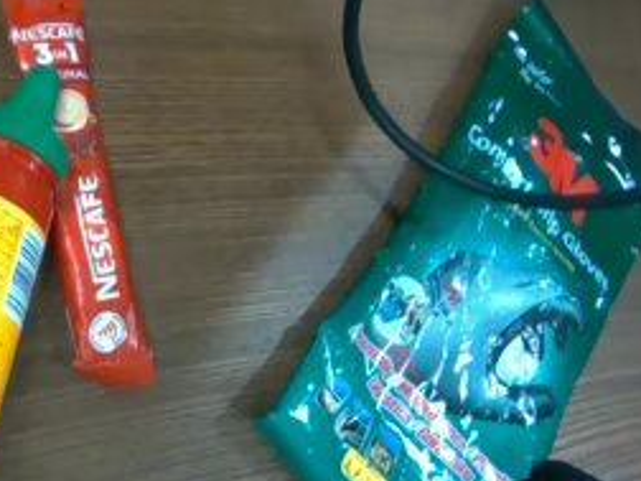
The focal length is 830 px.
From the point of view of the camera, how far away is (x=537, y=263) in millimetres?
430

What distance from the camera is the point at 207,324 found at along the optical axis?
32.9 centimetres

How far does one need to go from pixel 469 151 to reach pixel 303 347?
0.430 ft

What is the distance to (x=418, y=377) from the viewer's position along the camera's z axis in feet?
1.235

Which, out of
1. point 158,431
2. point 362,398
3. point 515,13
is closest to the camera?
point 158,431

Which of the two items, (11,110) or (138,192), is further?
(138,192)

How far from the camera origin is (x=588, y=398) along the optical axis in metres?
0.460

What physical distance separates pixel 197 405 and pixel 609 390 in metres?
0.244

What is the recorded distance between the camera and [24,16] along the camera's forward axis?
290 mm

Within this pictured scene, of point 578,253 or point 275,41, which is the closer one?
point 275,41

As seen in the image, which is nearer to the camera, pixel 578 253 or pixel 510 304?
pixel 510 304

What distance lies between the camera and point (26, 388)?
0.915ft

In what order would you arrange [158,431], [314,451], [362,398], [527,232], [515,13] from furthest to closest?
[515,13]
[527,232]
[362,398]
[314,451]
[158,431]

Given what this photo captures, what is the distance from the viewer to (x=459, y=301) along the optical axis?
397 millimetres

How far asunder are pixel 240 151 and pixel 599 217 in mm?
210

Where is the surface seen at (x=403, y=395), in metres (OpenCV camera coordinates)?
(0.033, 0.066, 0.370)

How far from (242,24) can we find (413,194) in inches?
4.53

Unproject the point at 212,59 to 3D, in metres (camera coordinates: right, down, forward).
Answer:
(-0.047, -0.078, 0.353)

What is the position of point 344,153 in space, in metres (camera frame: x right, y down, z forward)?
(0.009, -0.040, 0.389)

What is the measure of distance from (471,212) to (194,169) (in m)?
0.140

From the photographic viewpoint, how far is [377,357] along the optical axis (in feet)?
1.188

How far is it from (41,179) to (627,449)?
0.348m

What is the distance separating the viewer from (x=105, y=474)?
0.957 feet
